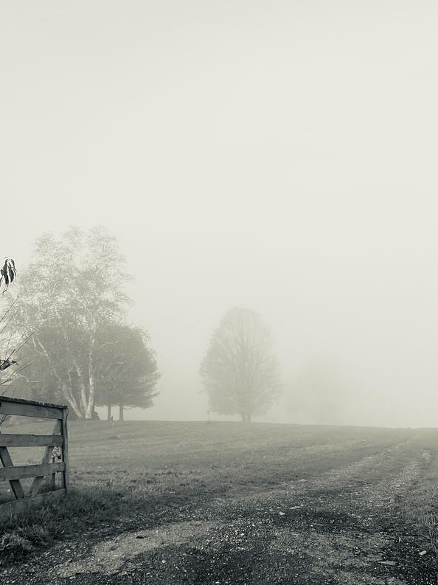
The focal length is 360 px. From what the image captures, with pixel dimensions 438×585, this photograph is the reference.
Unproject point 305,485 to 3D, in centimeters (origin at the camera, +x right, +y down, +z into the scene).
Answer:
(302, 672, 1291)

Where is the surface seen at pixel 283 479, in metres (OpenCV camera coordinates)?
(2.40, 7.00, 13.80)

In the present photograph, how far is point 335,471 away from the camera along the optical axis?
1602cm

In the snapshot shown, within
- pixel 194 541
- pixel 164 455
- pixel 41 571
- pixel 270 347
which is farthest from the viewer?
pixel 270 347

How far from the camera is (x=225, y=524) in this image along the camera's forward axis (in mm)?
8099

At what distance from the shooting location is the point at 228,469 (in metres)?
15.5

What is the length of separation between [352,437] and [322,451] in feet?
40.4

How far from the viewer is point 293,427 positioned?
41.8m

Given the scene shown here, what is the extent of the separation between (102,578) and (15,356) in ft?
123

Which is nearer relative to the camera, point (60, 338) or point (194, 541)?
point (194, 541)

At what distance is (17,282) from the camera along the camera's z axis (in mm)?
38266

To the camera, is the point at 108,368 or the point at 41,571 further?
the point at 108,368

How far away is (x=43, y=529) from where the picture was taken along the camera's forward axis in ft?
23.1

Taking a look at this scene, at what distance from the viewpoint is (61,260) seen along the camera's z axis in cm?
4052

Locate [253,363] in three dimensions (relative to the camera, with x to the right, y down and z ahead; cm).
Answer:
(516, 1073, 5551)

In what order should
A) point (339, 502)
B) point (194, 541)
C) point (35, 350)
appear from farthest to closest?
point (35, 350) > point (339, 502) > point (194, 541)

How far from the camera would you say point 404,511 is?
30.4ft

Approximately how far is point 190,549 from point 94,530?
229cm

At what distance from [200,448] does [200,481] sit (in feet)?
37.8

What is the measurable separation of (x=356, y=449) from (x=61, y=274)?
33233 mm

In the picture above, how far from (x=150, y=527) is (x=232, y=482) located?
581 cm

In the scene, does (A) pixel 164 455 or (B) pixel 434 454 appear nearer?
(A) pixel 164 455

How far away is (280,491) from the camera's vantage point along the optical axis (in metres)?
11.7
